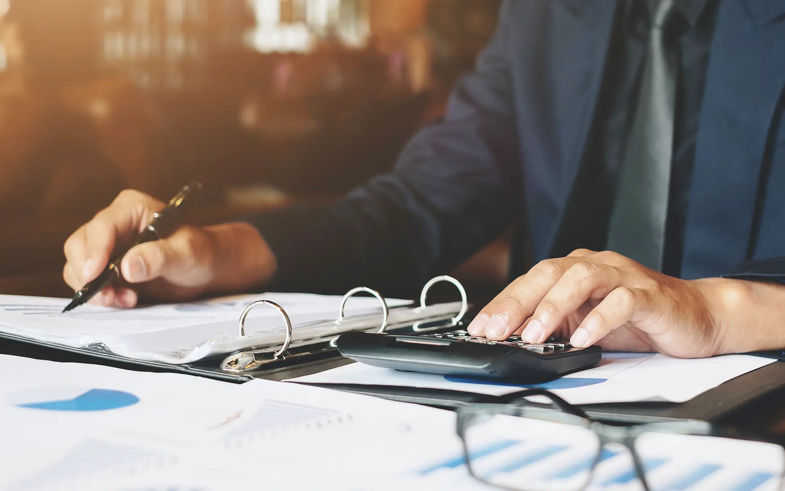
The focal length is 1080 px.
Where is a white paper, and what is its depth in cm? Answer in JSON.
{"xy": [580, 384], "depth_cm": 57.3}
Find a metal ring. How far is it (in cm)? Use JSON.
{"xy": [283, 314], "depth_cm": 61.6}
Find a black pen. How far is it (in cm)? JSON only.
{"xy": [146, 235], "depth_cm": 84.1}
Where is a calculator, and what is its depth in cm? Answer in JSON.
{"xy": [468, 356], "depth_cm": 55.7}
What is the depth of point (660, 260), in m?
1.087
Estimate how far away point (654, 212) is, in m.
1.090
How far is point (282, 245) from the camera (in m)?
1.044
